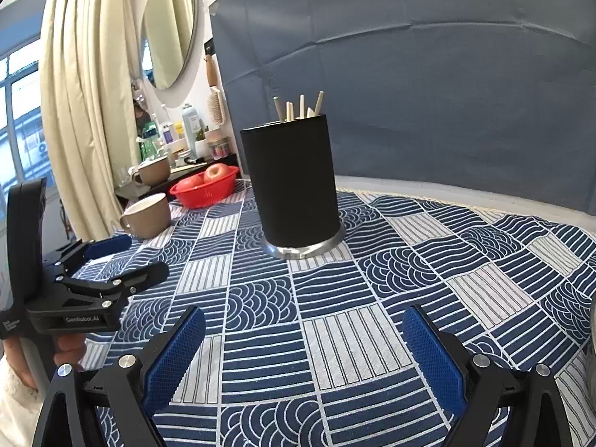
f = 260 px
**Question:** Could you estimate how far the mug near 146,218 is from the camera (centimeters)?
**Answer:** 43.1

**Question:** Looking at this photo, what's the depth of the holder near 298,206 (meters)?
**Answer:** 0.289

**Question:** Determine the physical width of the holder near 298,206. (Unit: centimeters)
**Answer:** 9.8

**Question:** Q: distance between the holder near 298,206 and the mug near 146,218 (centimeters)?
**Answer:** 32.8

